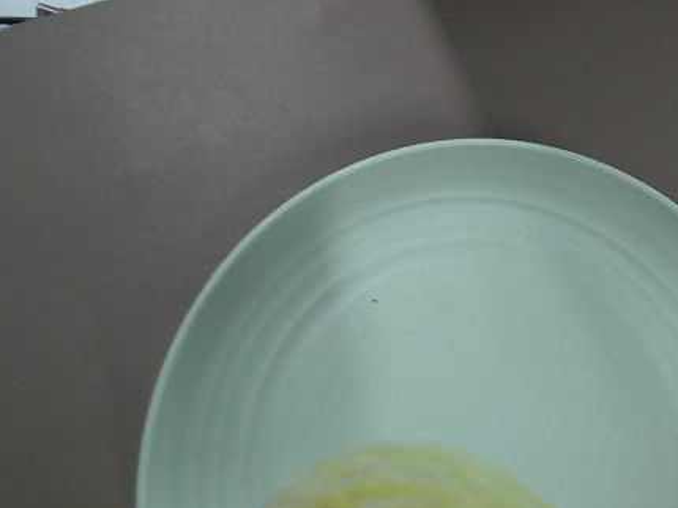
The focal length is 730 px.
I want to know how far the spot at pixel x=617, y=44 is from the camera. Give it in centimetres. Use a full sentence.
Measured from the camera, the spot at pixel x=617, y=44 is 31 cm away.

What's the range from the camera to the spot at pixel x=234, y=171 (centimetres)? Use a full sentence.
The distance between the lens and the spot at pixel x=234, y=171 is 28 cm.

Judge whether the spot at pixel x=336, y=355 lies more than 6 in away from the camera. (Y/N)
Y.

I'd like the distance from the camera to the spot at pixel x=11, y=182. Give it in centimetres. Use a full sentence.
The depth of the spot at pixel x=11, y=182 is 27 cm.

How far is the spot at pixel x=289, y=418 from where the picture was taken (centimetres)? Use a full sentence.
Relative to the camera, the spot at pixel x=289, y=418 sits at a depth of 26 cm.

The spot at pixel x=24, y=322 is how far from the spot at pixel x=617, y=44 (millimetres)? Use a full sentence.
The Euclidean distance from the spot at pixel x=617, y=44 to the spot at pixel x=24, y=322 measures 264 mm.

